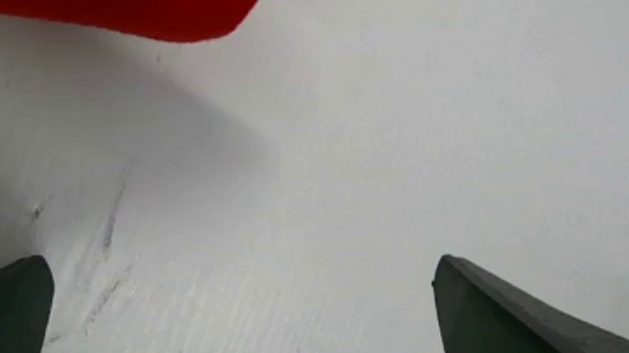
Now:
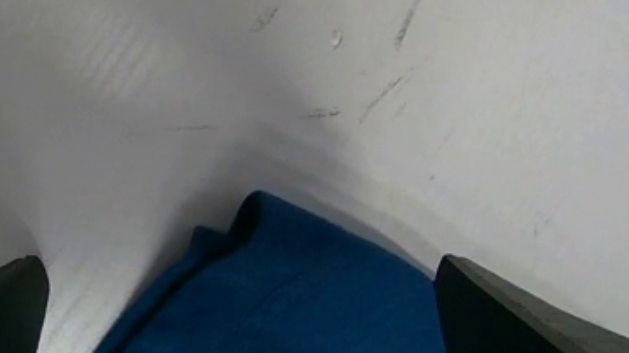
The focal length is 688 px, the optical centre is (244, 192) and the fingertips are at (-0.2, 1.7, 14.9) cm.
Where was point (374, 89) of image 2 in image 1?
[93, 300]
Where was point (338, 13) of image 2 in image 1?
[32, 243]
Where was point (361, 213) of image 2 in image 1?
out of view
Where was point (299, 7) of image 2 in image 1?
out of view
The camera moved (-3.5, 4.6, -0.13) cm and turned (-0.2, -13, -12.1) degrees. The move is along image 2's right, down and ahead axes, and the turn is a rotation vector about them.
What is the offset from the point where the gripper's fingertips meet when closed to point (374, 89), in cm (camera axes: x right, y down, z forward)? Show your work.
Match in image 1: (93, 300)
Lens distortion: small
Corrected for the turn = (93, 300) rotated by (0.2, 13, 12.1) degrees = (232, 278)
Disparity in y = 278 − 89 = 189 px
Pixels from centre = 278 − 192 = 86 px
Depth = (focal length × move down − pixels from centre × move ahead) ÷ disparity = (688 × 4.6 − 86 × (-0.13)) ÷ 189 = (3164.8 − (-11.18)) ÷ 189 = 3175.98 ÷ 189 = 16.8 cm
Right of the camera = (x − centre x) × depth ÷ focal length = (374 − 244) × 16.8 ÷ 688 = 3.2 cm
Down from the camera = (y − centre y) × depth ÷ focal length = (89 − 192) × 16.8 ÷ 688 = -2.5 cm
From the fingertips = (right, down, depth) − fingertips = (3.2, -2.5, 16.8) − (-0.2, 1.7, 14.9) = (3.4, -4.2, 1.9) cm
Between the fingers? no
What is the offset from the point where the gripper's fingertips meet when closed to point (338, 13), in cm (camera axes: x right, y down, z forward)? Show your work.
Match in image 1: (32, 243)
Lens distortion: small
Corrected for the turn = (32, 243) rotated by (0.2, 13, 12.1) degrees = (188, 211)
Disparity in y = 211 − 13 = 198 px
Pixels from centre = 211 − 192 = 19 px
Depth = (focal length × move down − pixels from centre × move ahead) ÷ disparity = (688 × 4.6 − 19 × (-0.13)) ÷ 198 = (3164.8 − (-2.47)) ÷ 198 = 3167.27 ÷ 198 = 16.0 cm
Right of the camera = (x − centre x) × depth ÷ focal length = (338 − 244) × 16.0 ÷ 688 = 2.2 cm
Down from the camera = (y − centre y) × depth ÷ focal length = (13 − 192) × 16.0 ÷ 688 = -4.2 cm
From the fingertips = (right, down, depth) − fingertips = (2.2, -4.2, 16.0) − (-0.2, 1.7, 14.9) = (2.4, -5.9, 1.1) cm
Between the fingers? no
